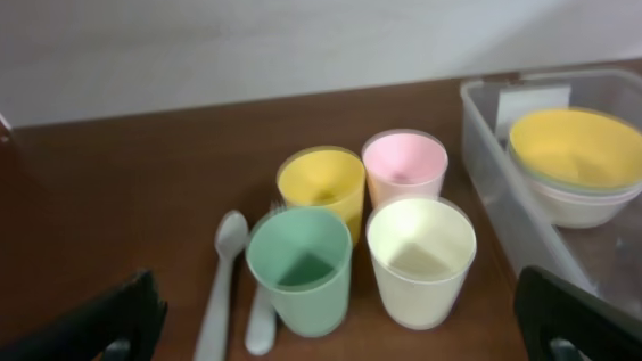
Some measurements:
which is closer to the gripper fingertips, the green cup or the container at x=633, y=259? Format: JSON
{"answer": "green cup"}
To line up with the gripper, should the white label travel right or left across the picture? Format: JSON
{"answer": "left"}
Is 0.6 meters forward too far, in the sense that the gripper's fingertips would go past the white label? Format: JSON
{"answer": true}
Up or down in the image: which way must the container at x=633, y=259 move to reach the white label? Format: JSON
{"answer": "up"}
